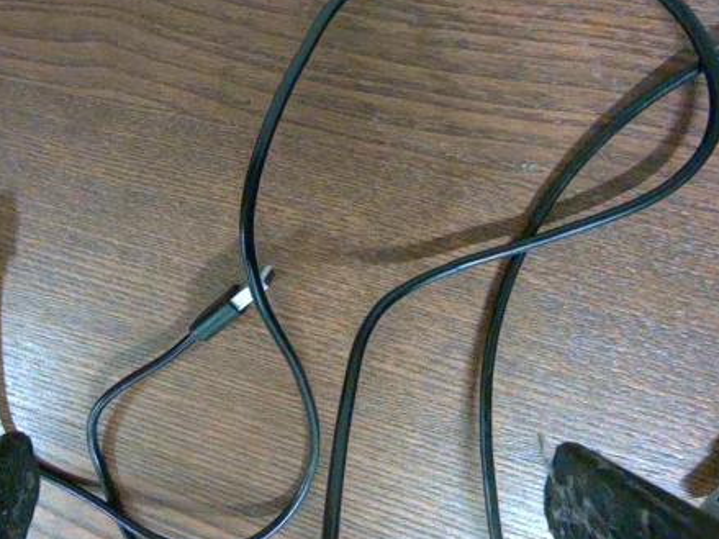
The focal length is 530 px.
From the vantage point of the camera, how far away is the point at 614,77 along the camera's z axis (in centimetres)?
15.6

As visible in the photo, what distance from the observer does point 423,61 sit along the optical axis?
160 millimetres

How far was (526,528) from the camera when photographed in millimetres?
168

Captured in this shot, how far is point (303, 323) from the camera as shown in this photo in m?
0.169

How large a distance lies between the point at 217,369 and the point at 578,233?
0.388ft

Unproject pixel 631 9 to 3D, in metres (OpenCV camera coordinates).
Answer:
(0.074, -0.071, 0.154)

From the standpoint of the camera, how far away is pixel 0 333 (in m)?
0.181

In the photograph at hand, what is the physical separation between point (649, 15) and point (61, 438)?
230 millimetres

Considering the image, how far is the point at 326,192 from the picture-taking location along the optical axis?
16.5cm

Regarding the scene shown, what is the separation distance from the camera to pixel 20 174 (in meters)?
0.175

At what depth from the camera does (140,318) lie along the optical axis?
6.89 inches

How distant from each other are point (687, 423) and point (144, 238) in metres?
0.173

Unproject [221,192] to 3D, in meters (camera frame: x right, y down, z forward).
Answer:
(-0.045, -0.025, 0.169)

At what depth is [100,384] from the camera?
179mm

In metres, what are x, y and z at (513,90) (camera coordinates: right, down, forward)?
(0.043, -0.051, 0.158)

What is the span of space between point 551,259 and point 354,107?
73 millimetres

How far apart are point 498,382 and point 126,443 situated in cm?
12.8

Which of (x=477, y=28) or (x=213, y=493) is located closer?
(x=477, y=28)

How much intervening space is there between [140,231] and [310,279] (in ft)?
0.199
